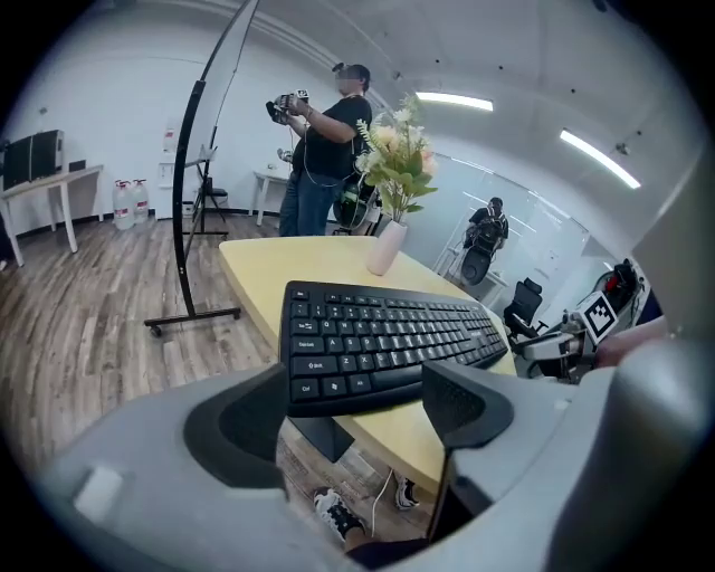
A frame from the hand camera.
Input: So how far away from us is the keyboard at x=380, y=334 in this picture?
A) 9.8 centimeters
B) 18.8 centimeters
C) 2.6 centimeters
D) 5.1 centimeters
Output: B
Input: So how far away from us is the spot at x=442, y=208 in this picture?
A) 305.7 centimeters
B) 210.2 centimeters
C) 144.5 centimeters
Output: A
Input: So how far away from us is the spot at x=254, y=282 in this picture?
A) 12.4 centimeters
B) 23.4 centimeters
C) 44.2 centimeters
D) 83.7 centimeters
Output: B
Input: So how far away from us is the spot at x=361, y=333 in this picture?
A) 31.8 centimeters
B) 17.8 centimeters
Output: B
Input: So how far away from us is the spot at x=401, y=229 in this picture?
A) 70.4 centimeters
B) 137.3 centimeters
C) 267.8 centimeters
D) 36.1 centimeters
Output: D
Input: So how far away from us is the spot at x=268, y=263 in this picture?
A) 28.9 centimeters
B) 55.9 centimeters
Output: A
